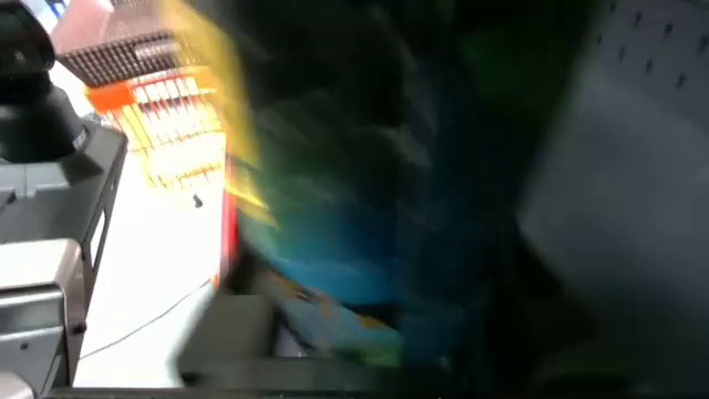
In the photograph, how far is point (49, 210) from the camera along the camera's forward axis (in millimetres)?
368

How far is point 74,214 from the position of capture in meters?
0.369

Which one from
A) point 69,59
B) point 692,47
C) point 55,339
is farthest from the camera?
point 69,59

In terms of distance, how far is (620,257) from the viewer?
0.570ft

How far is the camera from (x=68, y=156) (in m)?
0.405

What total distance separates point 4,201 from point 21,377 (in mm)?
189

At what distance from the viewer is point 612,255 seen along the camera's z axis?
6.90 inches

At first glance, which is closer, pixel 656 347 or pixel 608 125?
pixel 656 347

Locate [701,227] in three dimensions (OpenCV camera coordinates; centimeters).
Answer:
(17.6, 1.5, 18.0)

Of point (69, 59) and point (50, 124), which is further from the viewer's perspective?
point (69, 59)

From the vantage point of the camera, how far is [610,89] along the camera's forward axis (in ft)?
0.929

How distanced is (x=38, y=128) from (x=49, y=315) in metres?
0.202

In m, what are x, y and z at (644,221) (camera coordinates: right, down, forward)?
(0.152, 0.012, 0.187)

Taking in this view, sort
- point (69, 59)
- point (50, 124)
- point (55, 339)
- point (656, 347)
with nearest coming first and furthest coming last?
point (656, 347) < point (55, 339) < point (50, 124) < point (69, 59)

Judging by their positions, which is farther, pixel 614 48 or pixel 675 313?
pixel 614 48

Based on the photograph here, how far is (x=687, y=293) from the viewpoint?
15.8 centimetres

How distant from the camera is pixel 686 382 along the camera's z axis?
5.29 inches

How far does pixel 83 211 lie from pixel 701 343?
482 millimetres

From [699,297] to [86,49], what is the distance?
0.817m

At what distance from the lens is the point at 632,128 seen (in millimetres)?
245

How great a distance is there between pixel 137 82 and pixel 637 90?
75.2cm

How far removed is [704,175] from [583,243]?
9.4 cm

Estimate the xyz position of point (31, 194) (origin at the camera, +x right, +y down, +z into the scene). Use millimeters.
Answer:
(-344, -4, 382)
